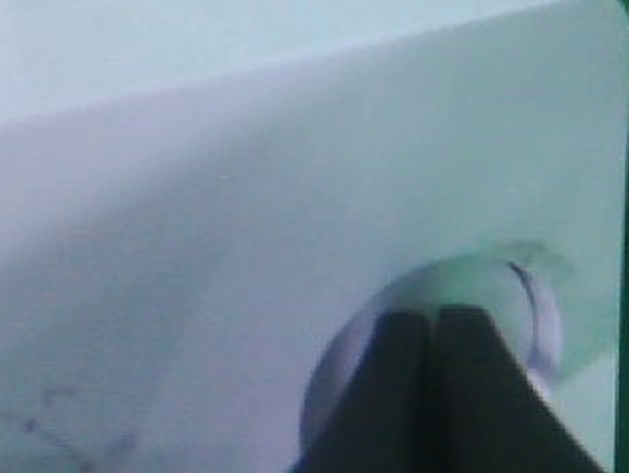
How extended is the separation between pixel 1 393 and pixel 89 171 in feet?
0.07

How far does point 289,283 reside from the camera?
0.10m

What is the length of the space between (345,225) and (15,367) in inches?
1.31

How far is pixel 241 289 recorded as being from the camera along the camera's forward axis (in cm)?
10.2

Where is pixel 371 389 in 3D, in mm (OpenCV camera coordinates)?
(6, 14, 97)

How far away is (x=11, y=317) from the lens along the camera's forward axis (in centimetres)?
9.4

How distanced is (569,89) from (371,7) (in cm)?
2.4

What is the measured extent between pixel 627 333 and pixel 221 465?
0.07 metres

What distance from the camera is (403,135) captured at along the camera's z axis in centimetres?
10.2

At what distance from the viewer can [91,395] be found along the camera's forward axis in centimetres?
10.0

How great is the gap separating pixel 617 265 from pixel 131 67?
63mm

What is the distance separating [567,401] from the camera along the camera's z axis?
12.7 centimetres

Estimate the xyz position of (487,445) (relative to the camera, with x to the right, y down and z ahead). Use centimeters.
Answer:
(1.5, 1.8, 8.8)

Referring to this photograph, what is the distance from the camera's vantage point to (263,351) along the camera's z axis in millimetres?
106

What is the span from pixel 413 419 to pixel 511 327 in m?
0.03

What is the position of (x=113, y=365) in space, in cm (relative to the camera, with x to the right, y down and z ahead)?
(-1.9, 1.2, 10.0)

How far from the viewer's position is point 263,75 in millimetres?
94

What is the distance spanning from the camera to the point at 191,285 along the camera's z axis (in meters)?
0.10

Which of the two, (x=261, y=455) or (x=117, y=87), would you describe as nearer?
(x=117, y=87)
